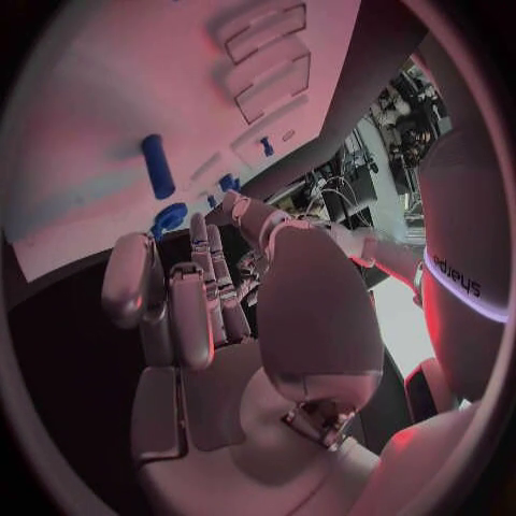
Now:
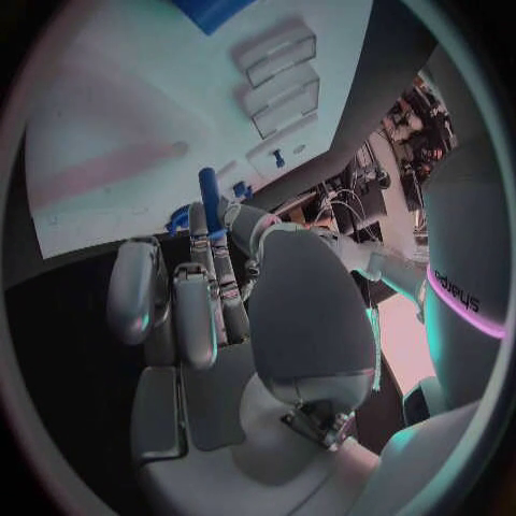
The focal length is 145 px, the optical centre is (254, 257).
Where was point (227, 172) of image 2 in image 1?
[211, 165]
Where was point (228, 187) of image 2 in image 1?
[214, 182]
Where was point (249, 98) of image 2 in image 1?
[231, 77]
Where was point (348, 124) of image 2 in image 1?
[339, 107]
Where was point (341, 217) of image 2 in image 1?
[332, 205]
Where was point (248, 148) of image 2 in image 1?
[233, 137]
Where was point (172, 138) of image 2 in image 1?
[145, 131]
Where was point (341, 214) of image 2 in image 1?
[332, 202]
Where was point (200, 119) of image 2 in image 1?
[175, 107]
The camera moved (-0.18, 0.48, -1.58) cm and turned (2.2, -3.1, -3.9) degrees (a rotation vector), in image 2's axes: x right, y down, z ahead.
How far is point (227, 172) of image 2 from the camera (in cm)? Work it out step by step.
Match in image 1: (211, 165)
Lens distortion: too large to triangulate
Estimated depth ~ 20.3 cm
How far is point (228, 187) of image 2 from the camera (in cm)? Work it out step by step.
Match in image 1: (214, 182)
Lens distortion: too large to triangulate
Estimated depth ~ 24.5 cm
